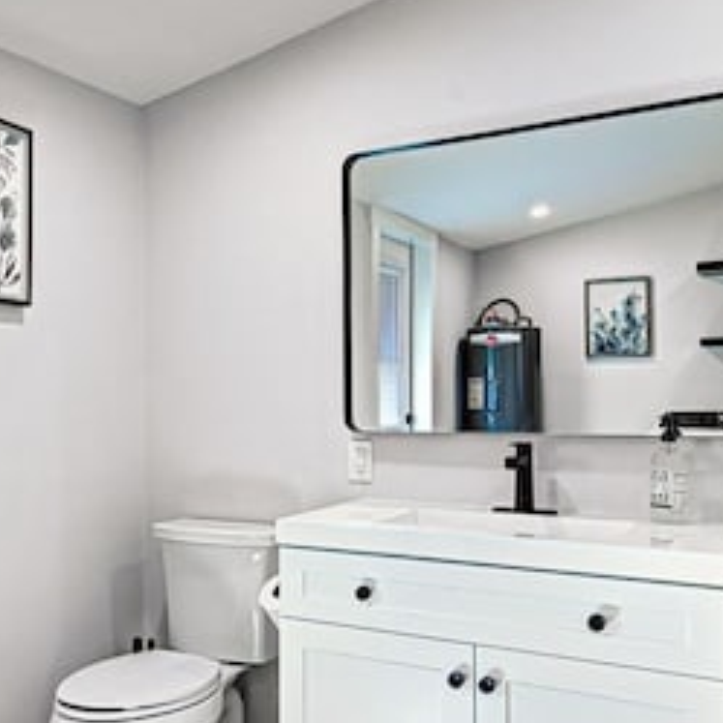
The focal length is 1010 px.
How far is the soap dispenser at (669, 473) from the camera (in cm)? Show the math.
Edges: (671, 413), (668, 521)
Physical size ≈ 25.5 cm
Size in the image = √((671 − 668)² + (521 − 413)²) = 108 px
Distance from the camera = focal length × physical size ÷ size in the image = 1010 × 25.5 ÷ 108 = 238.5 cm
